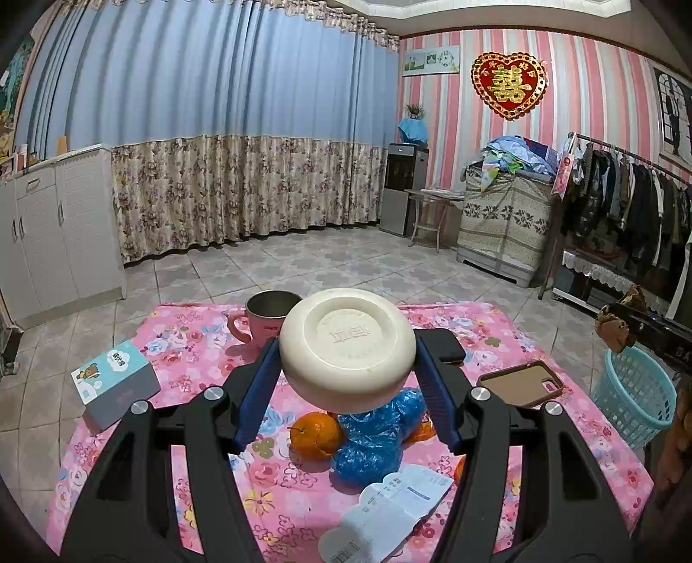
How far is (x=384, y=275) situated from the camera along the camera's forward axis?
186.7cm

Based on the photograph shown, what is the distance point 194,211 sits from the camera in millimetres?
1911

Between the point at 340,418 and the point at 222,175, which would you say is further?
the point at 222,175

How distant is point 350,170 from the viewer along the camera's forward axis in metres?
2.74

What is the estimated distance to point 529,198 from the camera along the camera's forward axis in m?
1.65

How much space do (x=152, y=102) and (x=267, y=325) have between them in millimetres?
2132

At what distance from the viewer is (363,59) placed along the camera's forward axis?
225.0 cm

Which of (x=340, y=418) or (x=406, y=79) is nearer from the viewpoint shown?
(x=340, y=418)

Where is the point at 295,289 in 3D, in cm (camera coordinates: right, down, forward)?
(-30.1, 7.9, 157.4)

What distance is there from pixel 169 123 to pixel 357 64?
6.583 ft

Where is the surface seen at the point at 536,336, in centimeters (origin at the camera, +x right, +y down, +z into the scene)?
(110.2, 34.9, 122.8)

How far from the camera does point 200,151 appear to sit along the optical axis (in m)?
1.72

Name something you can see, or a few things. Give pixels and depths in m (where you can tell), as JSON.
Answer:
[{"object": "brown case", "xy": [521, 383], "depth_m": 0.306}, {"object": "white receipt", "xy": [389, 516]}, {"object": "cream bowl", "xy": [346, 334], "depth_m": 0.100}, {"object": "crumpled blue plastic bag", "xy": [372, 438], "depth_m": 0.207}, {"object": "pink floral tablecloth", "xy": [195, 338], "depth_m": 0.359}, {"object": "pink mug", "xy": [264, 318], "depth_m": 0.316}]

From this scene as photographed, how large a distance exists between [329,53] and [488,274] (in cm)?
262.8

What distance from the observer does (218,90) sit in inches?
62.49

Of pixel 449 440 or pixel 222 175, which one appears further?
pixel 222 175

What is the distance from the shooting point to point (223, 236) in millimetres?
2143

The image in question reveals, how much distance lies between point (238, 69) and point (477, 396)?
8.143ft
